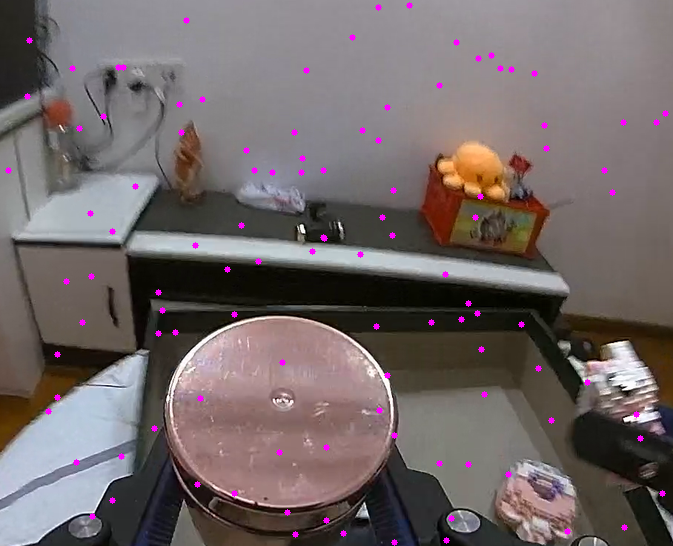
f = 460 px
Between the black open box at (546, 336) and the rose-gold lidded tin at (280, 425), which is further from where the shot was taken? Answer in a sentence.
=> The more distant is the black open box.
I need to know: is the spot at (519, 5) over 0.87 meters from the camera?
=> Yes.
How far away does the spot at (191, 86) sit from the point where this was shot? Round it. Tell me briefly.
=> Looks like 1.15 meters.
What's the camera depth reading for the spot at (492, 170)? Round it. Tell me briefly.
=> About 1.16 meters from the camera.
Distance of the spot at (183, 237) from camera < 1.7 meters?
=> Yes.
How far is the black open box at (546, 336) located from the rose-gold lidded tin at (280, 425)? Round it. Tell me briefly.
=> roughly 0.29 meters
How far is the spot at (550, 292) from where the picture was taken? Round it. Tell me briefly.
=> Estimated at 1.18 meters.
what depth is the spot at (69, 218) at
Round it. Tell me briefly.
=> About 1.00 meters.
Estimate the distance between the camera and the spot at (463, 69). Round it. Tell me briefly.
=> 1.21 meters or so.
